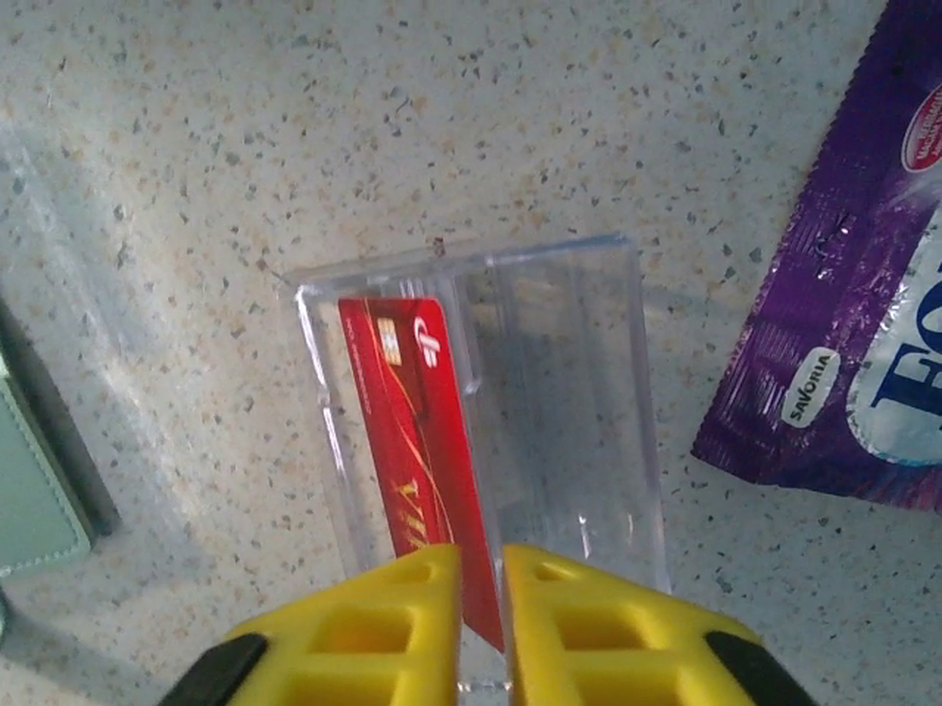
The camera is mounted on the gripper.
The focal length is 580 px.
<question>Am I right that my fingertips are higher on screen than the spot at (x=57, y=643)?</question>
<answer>yes</answer>
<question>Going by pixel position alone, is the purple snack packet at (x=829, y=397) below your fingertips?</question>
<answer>no</answer>
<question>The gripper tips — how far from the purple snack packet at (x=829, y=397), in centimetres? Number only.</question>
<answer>11.8</answer>
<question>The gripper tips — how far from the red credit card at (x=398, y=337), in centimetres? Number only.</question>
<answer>5.9</answer>
